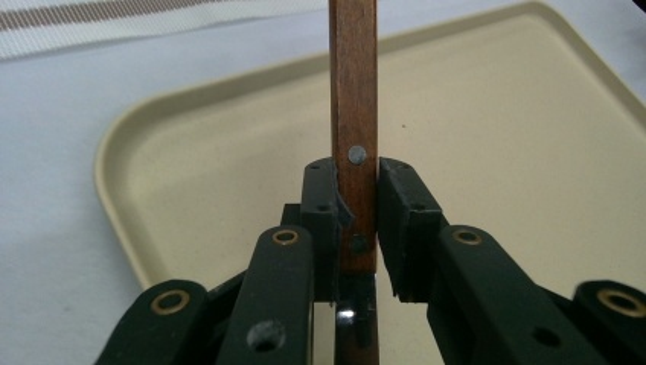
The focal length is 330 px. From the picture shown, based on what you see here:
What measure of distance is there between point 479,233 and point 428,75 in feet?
0.544

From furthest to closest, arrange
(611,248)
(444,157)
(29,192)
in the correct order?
(611,248)
(444,157)
(29,192)

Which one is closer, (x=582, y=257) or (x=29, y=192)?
(x=29, y=192)

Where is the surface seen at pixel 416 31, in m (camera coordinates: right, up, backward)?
(0.061, 0.099, -0.214)

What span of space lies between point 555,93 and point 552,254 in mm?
143

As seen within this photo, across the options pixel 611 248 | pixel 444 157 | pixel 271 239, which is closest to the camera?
pixel 271 239

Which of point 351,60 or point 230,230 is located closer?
point 351,60

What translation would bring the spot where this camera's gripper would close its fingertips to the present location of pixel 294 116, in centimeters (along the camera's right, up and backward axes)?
(-2.4, 3.5, -5.1)

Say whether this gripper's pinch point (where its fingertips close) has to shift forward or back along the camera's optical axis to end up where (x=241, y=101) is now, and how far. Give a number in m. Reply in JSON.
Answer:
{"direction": "forward", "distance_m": 0.043}

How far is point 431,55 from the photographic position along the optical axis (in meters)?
0.225

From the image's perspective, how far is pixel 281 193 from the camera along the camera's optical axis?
0.475 ft

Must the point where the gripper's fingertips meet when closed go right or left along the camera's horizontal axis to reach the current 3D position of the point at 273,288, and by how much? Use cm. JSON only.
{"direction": "left", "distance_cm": 1.9}

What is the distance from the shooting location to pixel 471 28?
0.827ft

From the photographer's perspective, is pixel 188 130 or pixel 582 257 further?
pixel 582 257

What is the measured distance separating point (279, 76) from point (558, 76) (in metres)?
0.248

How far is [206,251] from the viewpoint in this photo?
0.125 meters

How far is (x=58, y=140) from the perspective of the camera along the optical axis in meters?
0.125

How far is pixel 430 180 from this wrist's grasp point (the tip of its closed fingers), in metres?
0.084

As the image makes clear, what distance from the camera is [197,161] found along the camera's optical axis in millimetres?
137

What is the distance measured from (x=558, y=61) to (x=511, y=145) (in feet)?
0.430

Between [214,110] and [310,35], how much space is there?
83mm

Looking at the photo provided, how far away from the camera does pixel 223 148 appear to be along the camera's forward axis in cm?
14.3

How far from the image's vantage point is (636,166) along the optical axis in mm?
260

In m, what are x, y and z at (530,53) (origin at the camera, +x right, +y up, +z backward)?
(0.173, 0.107, -0.273)

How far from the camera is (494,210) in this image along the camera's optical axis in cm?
18.9

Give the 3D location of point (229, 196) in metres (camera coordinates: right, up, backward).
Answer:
(-0.039, -0.006, -0.136)

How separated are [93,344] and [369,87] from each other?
11.7cm
